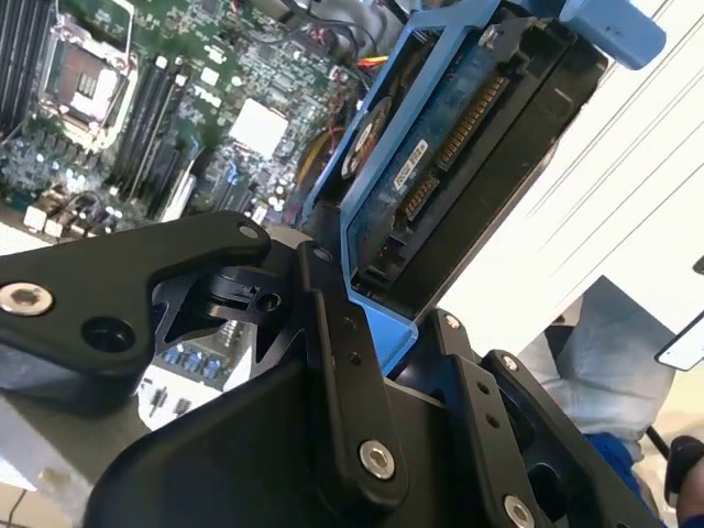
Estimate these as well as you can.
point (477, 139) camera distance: 111 millimetres
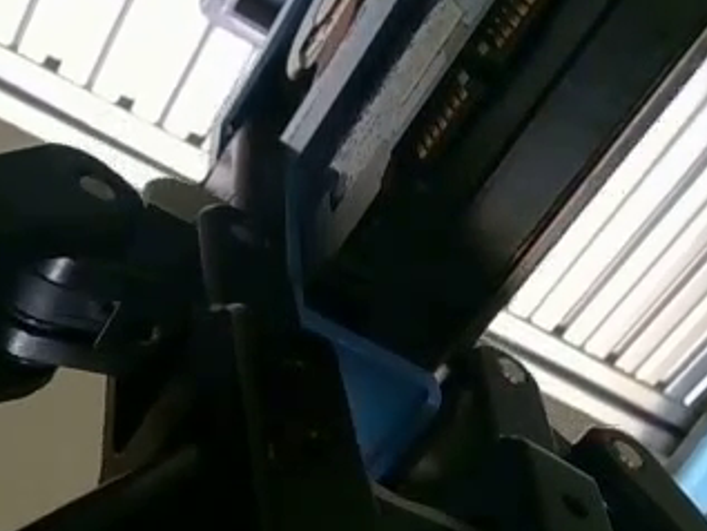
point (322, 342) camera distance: 100 millimetres
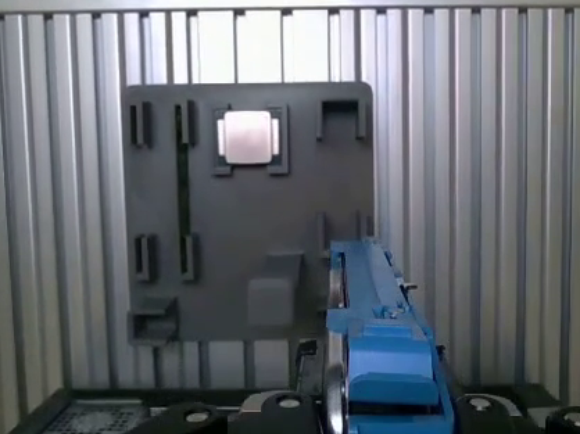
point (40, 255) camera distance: 480 millimetres
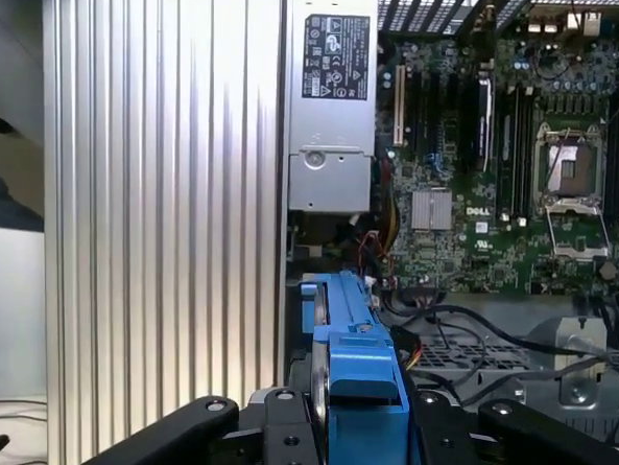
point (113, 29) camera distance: 502 millimetres
